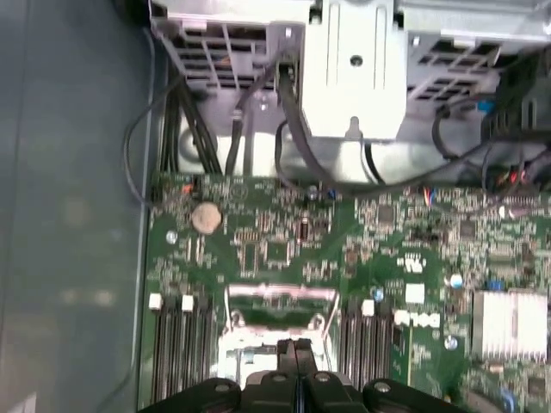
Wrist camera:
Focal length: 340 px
Is the spot at x=501, y=85 less than 300mm away from where the picture was taken? Yes or no?
yes
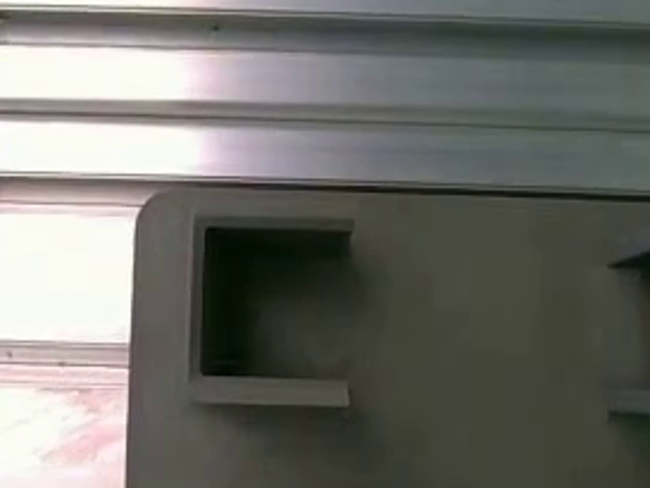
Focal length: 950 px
Is the spot at x=358, y=279 less than 140mm away from where the picture was taken? Yes or no?
no
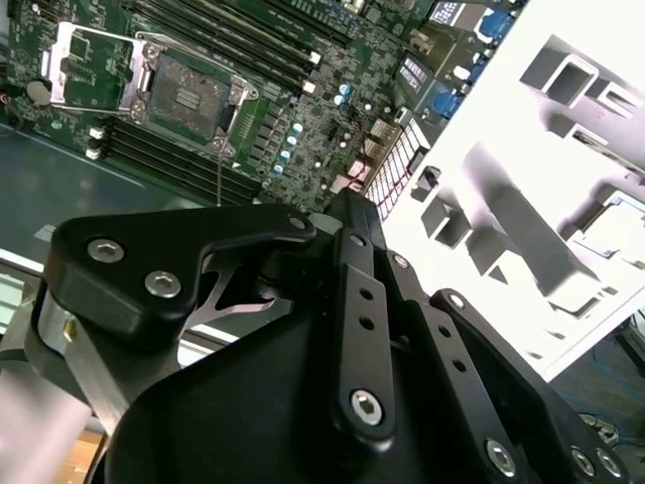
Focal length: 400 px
Is the spot at x=336, y=131 less than 700mm away from where the picture was taken? Yes or no?
yes
